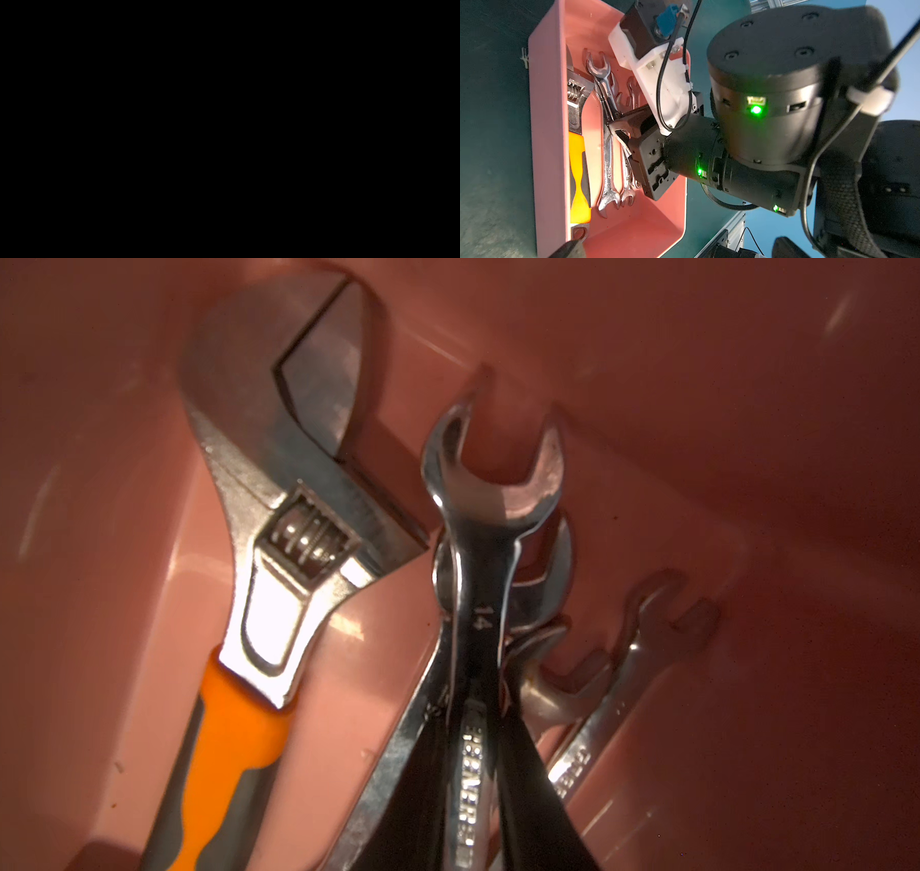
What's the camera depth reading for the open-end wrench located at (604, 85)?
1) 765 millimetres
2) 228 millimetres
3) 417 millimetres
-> 2
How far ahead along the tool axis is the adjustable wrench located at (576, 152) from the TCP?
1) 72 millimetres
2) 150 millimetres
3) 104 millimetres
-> 3
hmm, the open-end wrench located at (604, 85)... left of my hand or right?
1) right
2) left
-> 2
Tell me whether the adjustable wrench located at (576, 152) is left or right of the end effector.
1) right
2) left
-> 2
